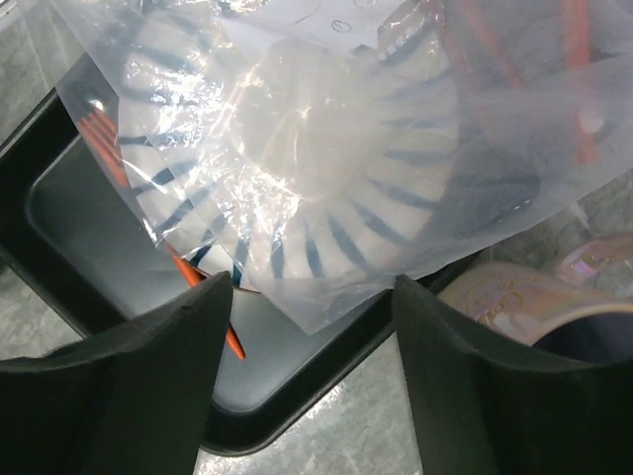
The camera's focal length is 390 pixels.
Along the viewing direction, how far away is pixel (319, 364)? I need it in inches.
Around 10 inches
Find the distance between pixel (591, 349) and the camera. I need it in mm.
Around 206 millimetres
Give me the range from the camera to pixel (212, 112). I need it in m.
Around 0.24 metres
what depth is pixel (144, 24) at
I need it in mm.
Around 218 millimetres
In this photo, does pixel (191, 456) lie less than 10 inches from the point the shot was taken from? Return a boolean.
True
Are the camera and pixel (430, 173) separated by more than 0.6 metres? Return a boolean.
False
